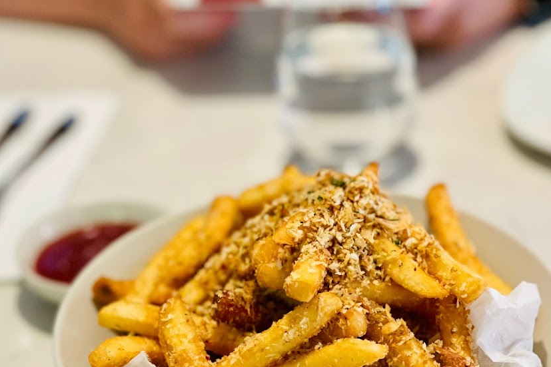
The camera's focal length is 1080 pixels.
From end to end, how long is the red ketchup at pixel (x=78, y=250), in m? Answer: 0.058 m
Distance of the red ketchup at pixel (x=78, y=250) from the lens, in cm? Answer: 58.7 cm
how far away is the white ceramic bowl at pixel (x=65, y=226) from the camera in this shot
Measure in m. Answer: 0.602 m
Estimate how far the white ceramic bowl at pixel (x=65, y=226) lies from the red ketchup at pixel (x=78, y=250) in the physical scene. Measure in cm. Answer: 2.2 cm
